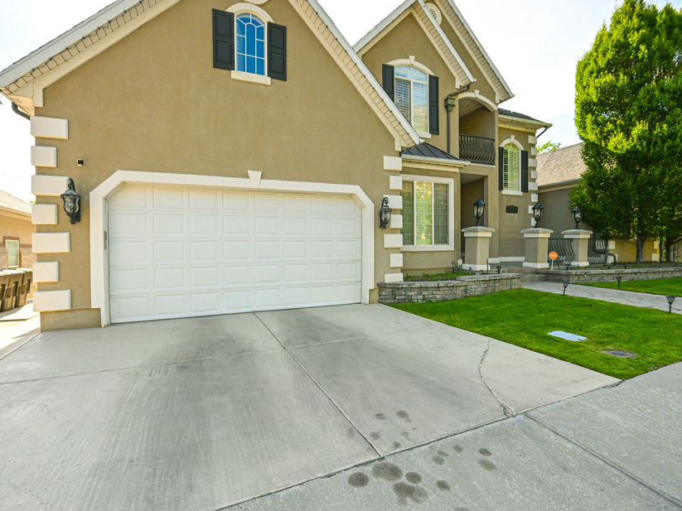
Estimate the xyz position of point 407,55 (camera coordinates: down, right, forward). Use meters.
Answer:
(-6.71, 2.22, 11.62)

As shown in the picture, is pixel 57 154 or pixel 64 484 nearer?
pixel 64 484

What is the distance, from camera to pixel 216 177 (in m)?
6.87

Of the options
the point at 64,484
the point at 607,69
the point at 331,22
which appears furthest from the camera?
the point at 607,69

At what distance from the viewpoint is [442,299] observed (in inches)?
361

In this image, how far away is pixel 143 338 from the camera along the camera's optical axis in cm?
551

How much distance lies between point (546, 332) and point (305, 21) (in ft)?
26.8

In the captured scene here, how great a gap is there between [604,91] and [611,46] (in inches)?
70.2

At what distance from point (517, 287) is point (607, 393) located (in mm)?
7640

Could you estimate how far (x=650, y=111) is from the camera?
42.5 feet

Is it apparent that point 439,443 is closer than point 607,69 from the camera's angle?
Yes

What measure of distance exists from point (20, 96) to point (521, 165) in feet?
53.7

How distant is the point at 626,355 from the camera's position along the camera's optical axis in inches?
188

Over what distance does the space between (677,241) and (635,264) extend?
8.47ft

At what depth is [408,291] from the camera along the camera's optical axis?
869cm

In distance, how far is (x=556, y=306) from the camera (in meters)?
8.10

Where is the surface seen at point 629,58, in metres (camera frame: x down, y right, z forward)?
(-7.73, 11.34, 13.76)

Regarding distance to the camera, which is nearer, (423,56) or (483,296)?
(483,296)

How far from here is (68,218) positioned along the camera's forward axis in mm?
5985

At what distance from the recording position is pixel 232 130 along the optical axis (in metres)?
7.04

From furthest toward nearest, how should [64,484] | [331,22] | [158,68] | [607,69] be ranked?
[607,69]
[331,22]
[158,68]
[64,484]

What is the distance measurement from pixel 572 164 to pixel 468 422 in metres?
18.9

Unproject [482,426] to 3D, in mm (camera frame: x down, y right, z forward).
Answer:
(1515, 1252, 2960)
